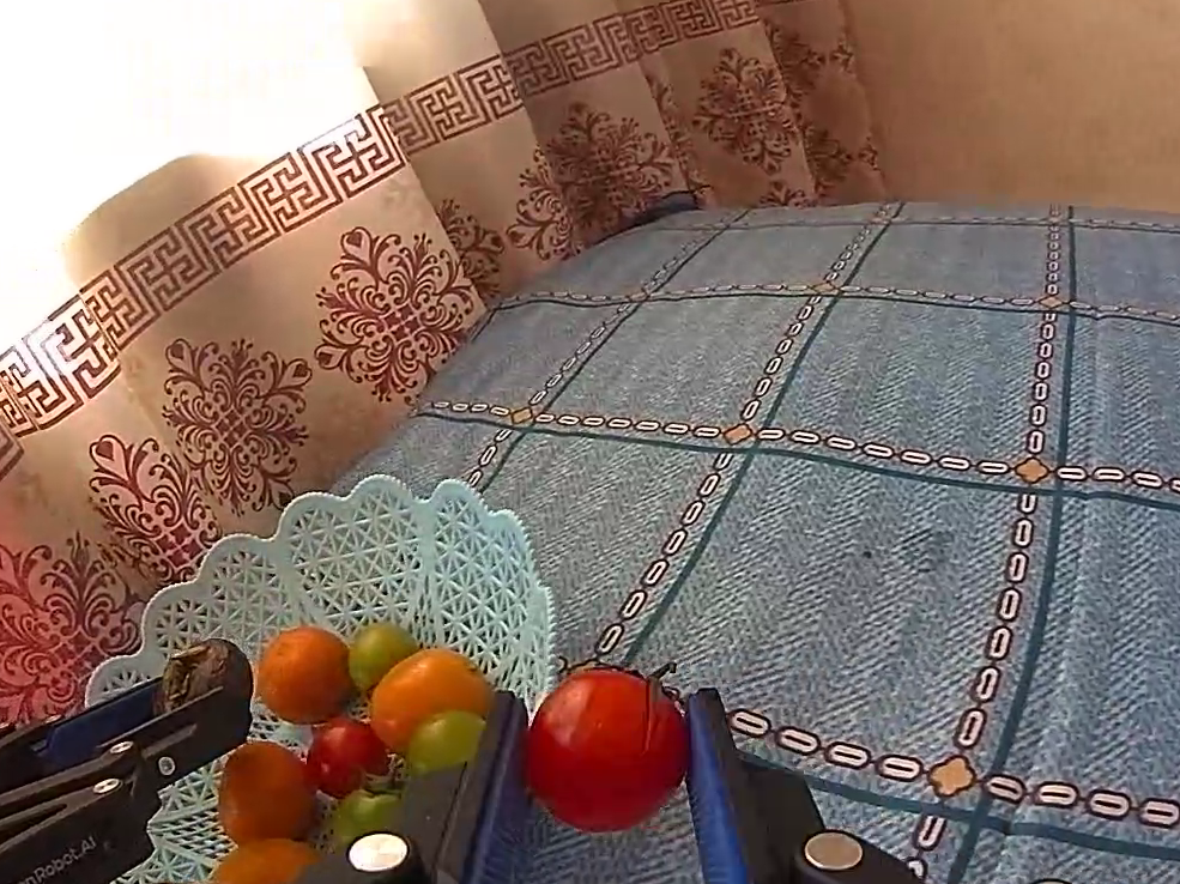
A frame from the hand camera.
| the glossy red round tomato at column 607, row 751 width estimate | 2.6 cm |
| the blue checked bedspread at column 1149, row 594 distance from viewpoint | 19.1 cm |
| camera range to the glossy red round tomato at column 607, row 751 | 11.0 cm |
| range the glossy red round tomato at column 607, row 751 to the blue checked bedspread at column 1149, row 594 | 19.4 cm |
